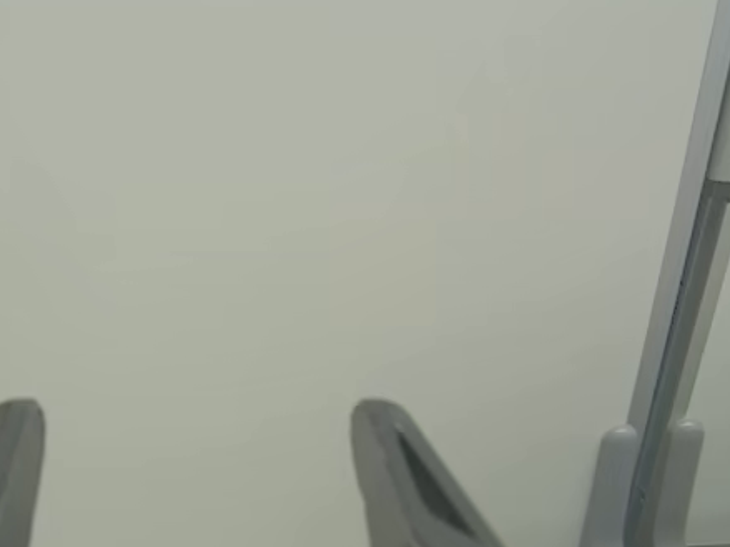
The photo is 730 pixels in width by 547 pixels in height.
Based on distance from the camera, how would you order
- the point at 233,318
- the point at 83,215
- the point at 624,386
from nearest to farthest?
1. the point at 83,215
2. the point at 233,318
3. the point at 624,386

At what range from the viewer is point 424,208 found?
0.733 meters

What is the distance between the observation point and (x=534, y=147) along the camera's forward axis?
29.75 inches

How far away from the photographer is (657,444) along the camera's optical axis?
0.908 m

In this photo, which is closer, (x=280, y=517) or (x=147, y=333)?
(x=147, y=333)

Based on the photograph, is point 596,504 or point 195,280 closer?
point 195,280

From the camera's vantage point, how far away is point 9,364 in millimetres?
633

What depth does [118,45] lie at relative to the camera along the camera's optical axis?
0.607 m

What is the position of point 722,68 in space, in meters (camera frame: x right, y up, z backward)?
(0.313, 0.179, -0.804)

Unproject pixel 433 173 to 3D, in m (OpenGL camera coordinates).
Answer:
(0.056, 0.083, -0.727)

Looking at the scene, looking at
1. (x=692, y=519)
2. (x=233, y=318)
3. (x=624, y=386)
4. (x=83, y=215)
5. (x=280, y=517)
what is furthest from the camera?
(x=692, y=519)

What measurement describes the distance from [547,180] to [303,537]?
1.323 feet

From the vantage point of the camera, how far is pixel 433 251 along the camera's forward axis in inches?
29.38

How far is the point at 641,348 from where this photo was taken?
0.859m

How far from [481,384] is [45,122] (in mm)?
464

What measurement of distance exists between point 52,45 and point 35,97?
39 mm

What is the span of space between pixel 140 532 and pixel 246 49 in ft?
1.430

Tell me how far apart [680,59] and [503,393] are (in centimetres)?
33.3

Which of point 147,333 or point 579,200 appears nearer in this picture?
point 147,333

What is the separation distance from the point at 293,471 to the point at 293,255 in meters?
0.211

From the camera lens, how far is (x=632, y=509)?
3.053 feet

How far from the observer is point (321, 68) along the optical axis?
669 mm

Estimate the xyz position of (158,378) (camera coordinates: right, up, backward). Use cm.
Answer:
(-17.7, -9.0, -68.4)
